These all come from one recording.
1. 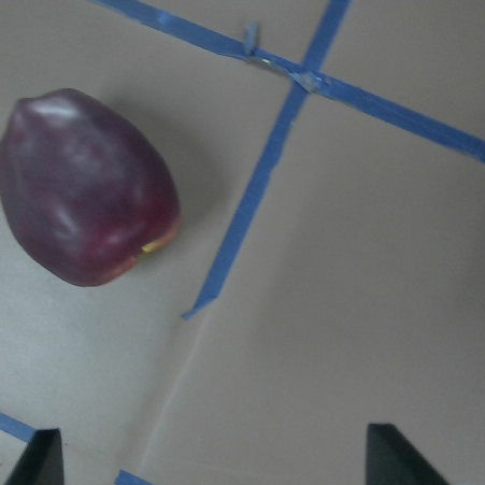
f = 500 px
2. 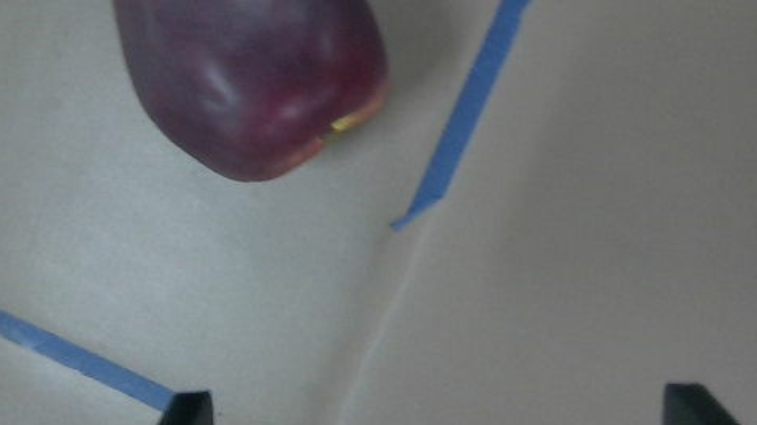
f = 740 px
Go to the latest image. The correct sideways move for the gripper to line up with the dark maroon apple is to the left.
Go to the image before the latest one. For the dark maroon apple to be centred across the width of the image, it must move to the right.
